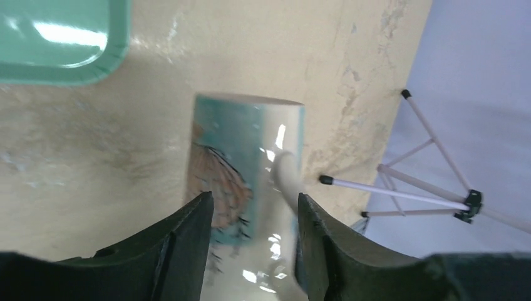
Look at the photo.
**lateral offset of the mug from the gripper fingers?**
Maybe 4 millimeters to the left.

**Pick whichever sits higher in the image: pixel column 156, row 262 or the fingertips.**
The fingertips are higher in the image.

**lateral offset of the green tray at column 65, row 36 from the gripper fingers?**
Maybe 149 millimeters to the left.

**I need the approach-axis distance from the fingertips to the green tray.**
Around 123 millimeters forward.

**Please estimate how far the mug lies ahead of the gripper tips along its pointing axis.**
30 millimeters in the pointing direction.

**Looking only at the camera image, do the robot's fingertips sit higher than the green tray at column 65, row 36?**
No.

